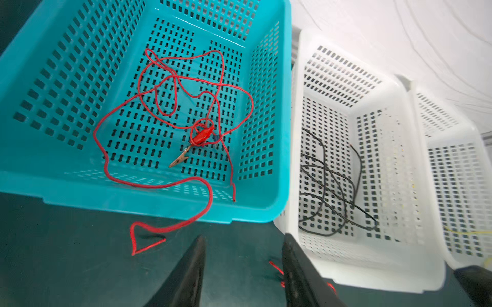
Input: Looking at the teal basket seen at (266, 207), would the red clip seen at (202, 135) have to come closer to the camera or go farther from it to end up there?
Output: closer
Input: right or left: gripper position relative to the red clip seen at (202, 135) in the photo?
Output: right
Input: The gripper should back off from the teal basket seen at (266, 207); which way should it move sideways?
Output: left
